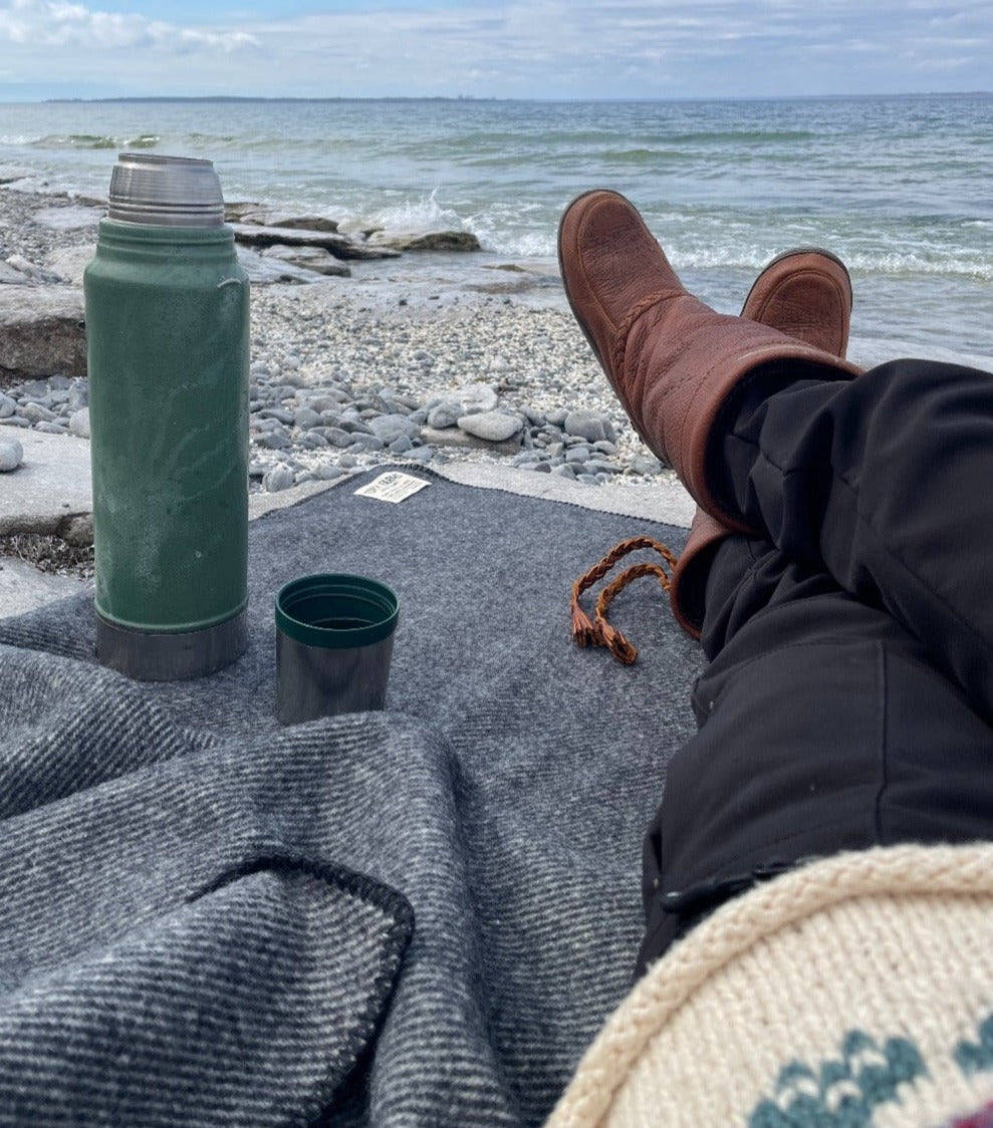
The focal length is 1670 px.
Question: how far apart the green thermos at [170, 425] and the thermos silver cap at [166, 191]
I need it in centimeters. Leave out the unit.
Answer: 14.7

Question: Can you tell how far the thermos silver cap is from the camera? I need it in centimeters. Leave out the unit.
Answer: 103.9

Question: Distance from camera to the surface at [633, 739]: does it exceed 47 centimetres? (yes/no)
Answer: Yes.

Question: Seen from the camera, which is farther off, the brown leather boot at [798, 315] or the surface at [244, 718]?
Answer: brown leather boot at [798, 315]

Question: Checking: how far is the green thermos from my camera right now? I need it in centimeters. Leave out the unit.
Answer: 107.7

Question: What depth would a depth sensor at the camera report for the green plastic cup? I need it in centimeters. Leave out the unit.
Answer: 104.5

